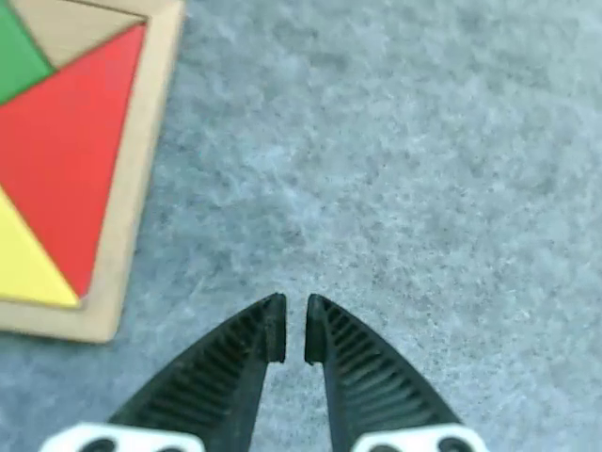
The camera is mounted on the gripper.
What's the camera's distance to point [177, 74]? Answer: 0.156 meters
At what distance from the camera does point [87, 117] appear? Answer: 0.143 meters
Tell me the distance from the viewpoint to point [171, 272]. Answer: 0.151 meters
